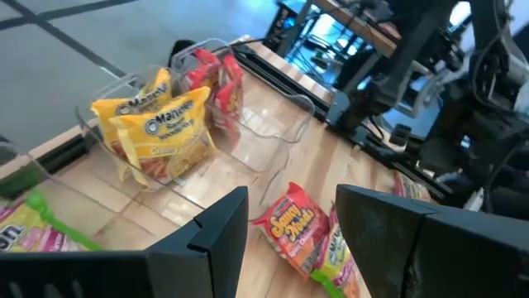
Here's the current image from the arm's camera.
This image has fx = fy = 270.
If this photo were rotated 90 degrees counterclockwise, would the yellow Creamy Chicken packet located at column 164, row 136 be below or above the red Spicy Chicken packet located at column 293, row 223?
below
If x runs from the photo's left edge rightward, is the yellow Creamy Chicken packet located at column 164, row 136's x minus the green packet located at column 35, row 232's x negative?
no
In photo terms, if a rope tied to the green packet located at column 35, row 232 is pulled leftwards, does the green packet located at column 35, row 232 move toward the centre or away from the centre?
away from the centre
